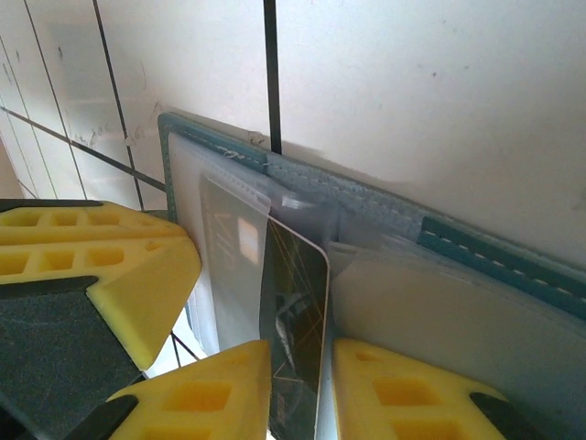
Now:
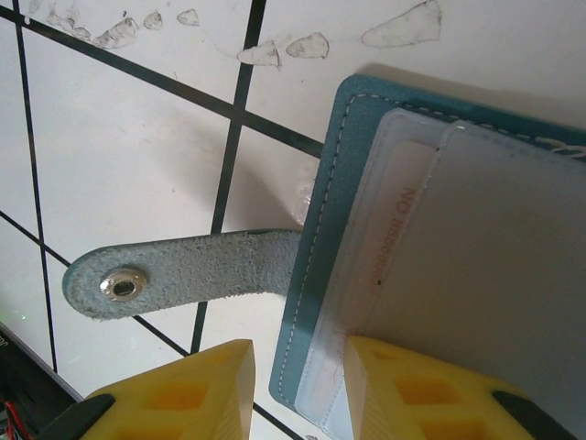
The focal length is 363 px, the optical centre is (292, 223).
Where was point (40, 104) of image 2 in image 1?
[84, 184]
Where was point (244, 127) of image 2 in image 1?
[138, 179]
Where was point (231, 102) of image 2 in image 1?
[130, 167]
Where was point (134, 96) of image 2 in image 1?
[106, 171]
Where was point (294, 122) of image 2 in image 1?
[148, 172]
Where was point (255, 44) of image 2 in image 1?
[127, 135]
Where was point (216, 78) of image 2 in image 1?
[123, 155]
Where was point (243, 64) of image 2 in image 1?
[127, 146]
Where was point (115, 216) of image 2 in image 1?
hidden
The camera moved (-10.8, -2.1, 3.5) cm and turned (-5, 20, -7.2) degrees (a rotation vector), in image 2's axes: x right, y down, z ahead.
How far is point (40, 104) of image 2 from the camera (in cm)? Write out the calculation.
Same point in image 1: (84, 184)
Lens distortion: small
Corrected for the turn = (84, 184) rotated by (5, -20, 7.2) degrees = (-132, 87)
Shift in x = -132 - 40 = -172 px
Pixels from centre = -132 - 292 = -424 px
Depth = (focal length * move right - pixels from centre * move ahead) / shift = (363 * (-10.8) - (-424) * 3.5) / (-172) = (-3920.4 - (-1484)) / (-172) = -2436.4 / (-172) = 14.2 cm
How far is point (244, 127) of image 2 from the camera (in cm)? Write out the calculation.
Same point in image 1: (138, 179)
Lens distortion: small
Corrected for the turn = (138, 179) rotated by (5, -20, 7.2) degrees = (-40, 97)
Shift in x = -40 - 244 = -284 px
Pixels from centre = -40 - 292 = -332 px
Depth = (focal length * move right - pixels from centre * move ahead) / shift = (363 * (-10.8) - (-332) * 3.5) / (-284) = (-3920.4 - (-1162)) / (-284) = -2758.4 / (-284) = 9.7 cm
